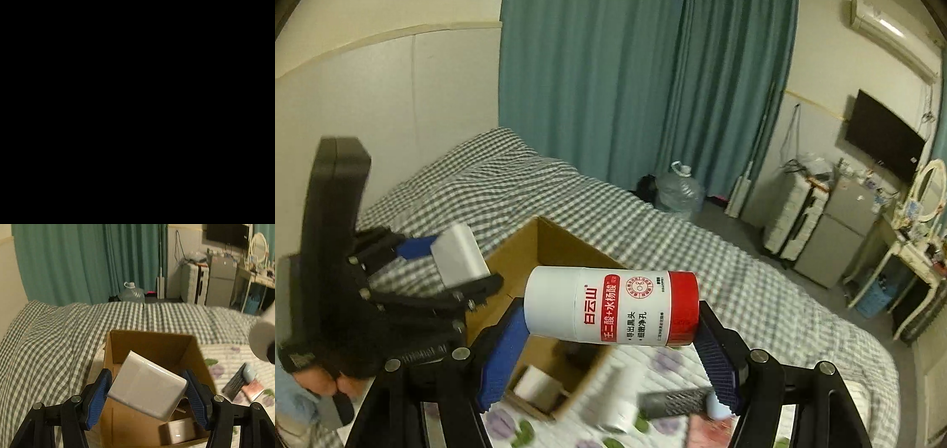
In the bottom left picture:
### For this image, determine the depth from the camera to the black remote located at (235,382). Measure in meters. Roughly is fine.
0.29 meters

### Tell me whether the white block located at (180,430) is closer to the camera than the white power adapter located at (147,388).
No

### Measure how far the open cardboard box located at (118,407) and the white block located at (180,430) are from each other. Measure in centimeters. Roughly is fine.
14 centimeters

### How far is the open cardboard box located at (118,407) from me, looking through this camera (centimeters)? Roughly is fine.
27 centimeters

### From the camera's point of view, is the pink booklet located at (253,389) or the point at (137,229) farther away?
The point at (137,229)

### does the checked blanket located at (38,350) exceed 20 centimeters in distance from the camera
Yes

